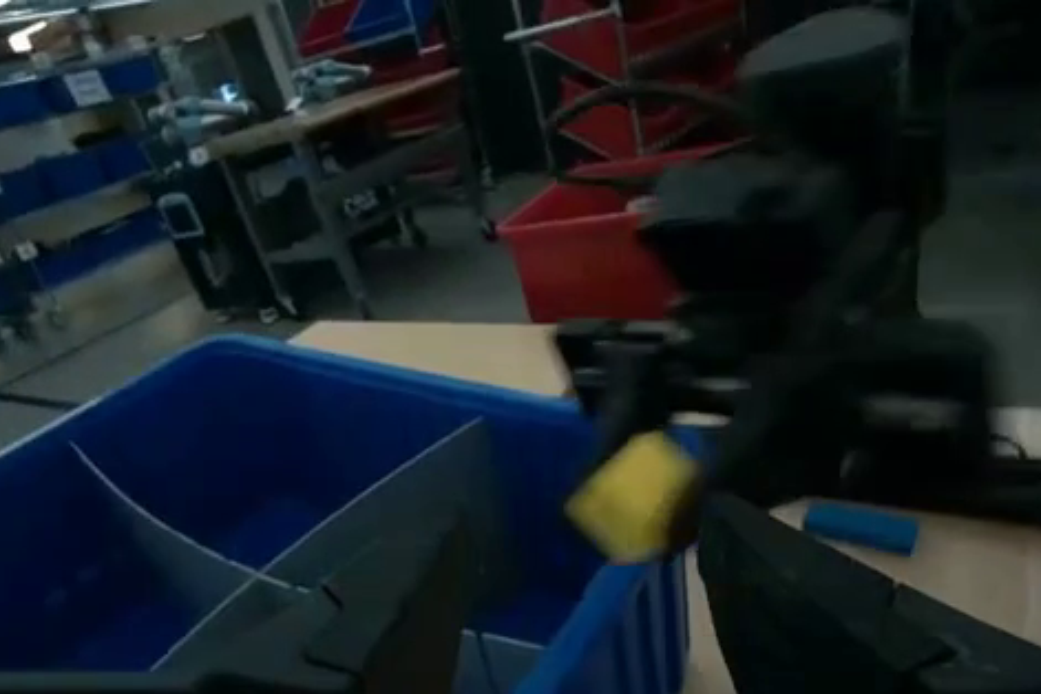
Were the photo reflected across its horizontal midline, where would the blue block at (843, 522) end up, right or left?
Right.

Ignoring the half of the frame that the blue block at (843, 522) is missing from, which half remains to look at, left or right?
Right.

